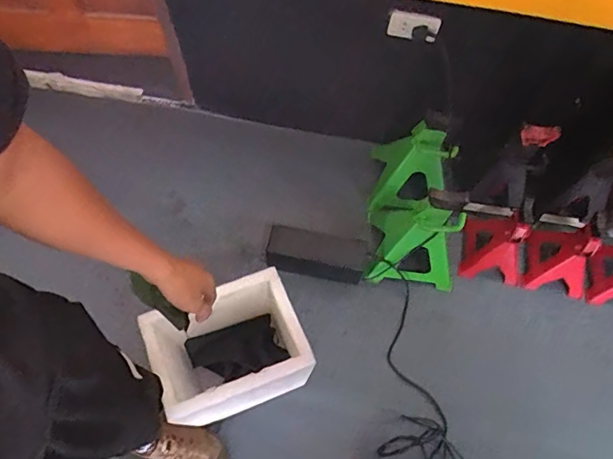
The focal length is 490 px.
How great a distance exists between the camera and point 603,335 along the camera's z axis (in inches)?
61.83

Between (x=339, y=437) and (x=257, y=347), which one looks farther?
(x=339, y=437)

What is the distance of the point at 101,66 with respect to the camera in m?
1.664

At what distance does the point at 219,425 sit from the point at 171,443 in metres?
0.204

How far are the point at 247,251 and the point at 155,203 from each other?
361 mm

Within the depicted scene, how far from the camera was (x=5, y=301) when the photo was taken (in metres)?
0.426

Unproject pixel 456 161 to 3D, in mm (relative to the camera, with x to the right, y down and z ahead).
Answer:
(511, -231, 1647)

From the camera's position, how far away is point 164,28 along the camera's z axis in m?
1.403

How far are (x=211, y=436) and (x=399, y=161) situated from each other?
971 mm

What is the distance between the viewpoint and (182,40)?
55.27 inches

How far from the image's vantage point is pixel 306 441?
1358mm

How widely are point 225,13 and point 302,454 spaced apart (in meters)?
1.200

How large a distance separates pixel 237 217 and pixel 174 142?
0.363 metres

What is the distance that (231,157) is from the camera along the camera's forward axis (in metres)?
1.639

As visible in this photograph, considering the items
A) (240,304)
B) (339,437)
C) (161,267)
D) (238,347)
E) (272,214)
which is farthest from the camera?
(272,214)

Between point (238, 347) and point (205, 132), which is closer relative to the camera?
point (238, 347)

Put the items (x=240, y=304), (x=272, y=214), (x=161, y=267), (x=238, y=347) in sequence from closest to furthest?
(x=161, y=267), (x=240, y=304), (x=238, y=347), (x=272, y=214)

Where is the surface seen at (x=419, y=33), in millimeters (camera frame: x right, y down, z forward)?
(281, -489, 1204)

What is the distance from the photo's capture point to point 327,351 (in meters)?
1.443

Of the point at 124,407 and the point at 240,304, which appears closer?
the point at 124,407

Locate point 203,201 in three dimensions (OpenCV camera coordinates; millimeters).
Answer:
(-335, -93, 1584)

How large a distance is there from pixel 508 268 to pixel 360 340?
1.817 feet

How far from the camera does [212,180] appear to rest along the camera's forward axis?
1.616 metres
